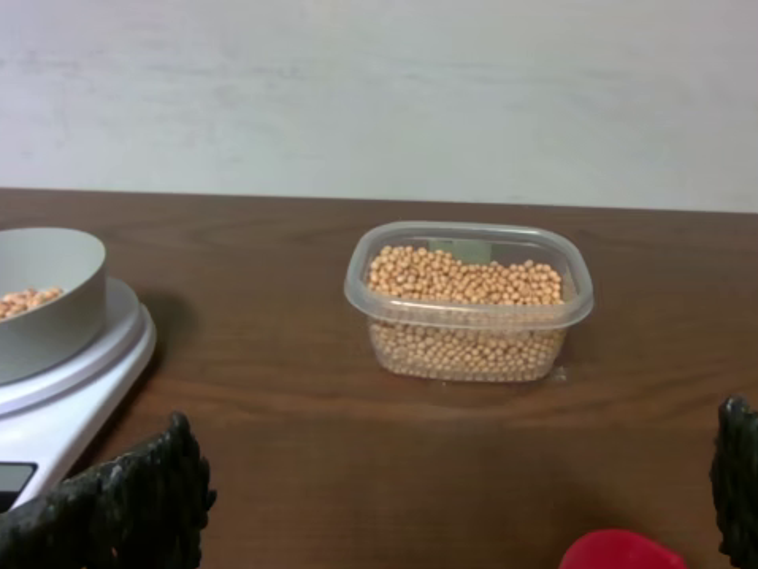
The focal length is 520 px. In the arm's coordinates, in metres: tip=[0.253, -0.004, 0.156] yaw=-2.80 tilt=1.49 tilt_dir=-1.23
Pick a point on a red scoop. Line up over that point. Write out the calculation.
Red scoop: pixel (616, 541)
Spot straight below the gripper: below the picture
Error right in the picture ≈ 0.077 m
Error up in the picture ≈ 0.073 m
Picture right, in the arm's axes = (cos(yaw), sin(yaw)) = (cos(-2.80), sin(-2.80)) = (-0.942, -0.335)
Picture up, in the arm's axes = (-sin(yaw), cos(yaw)) = (0.335, -0.942)
Move = error right * picture right + error up * picture up = 0.077 * (-0.942, -0.335) + 0.073 * (0.335, -0.942) = (-0.048, -0.095) m
New position = tip + move = (0.253, -0.004) + (-0.048, -0.095) = (0.205, -0.099) m
Distance to move = sqrt((-0.048)^2 + (-0.095)^2) = 0.106 m
Lined up before moving (within 0.02 m)? 0.106 >= 0.02, so no
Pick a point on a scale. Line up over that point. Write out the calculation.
Scale: pixel (24, 425)
Spot straight below the gripper: below the picture
Error right in the picture ≈ -0.225 m
Error up in the picture ≈ 0.135 m
Picture right, in the arm's axes = (cos(yaw), sin(yaw)) = (cos(-2.80), sin(-2.80)) = (-0.942, -0.335)
Picture up, in the arm's axes = (-sin(yaw), cos(yaw)) = (0.335, -0.942)
Move = error right * picture right + error up * picture up = -0.225 * (-0.942, -0.335) + 0.135 * (0.335, -0.942) = (0.257, -0.052) m
New position = tip + move = (0.253, -0.004) + (0.257, -0.052) = (0.510, -0.056) m
Distance to move = sqrt(0.257^2 + (-0.052)^2) = 0.262 m
Lined up before moving (within 0.02 m)? 0.262 >= 0.02, so no
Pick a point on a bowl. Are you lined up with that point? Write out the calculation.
Bowl: pixel (13, 260)
Spot straight below the gripper: below the picture
Error right in the picture ≈ -0.283 m
Error up in the picture ≈ 0.231 m
Picture right, in the arm's axes = (cos(yaw), sin(yaw)) = (cos(-2.80), sin(-2.80)) = (-0.942, -0.335)
Picture up, in the arm's axes = (-sin(yaw), cos(yaw)) = (0.335, -0.942)
Move = error right * picture right + error up * picture up = -0.283 * (-0.942, -0.335) + 0.231 * (0.335, -0.942) = (0.344, -0.123) m
New position = tip + move = (0.253, -0.004) + (0.344, -0.123) = (0.597, -0.127) m
Distance to move = sqrt(0.344^2 + (-0.123)^2) = 0.365 m
Lined up (within 0.02 m)? 0.365 >= 0.02, so no
